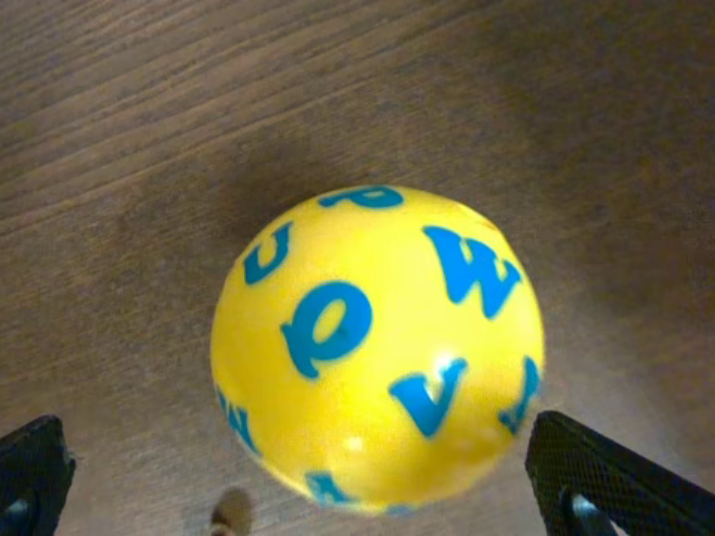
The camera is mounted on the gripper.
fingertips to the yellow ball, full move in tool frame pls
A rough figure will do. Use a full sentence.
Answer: The TCP reaches the yellow ball after a tool-frame translation of 0.01 meters right, 0.03 meters up and 0.01 meters back.
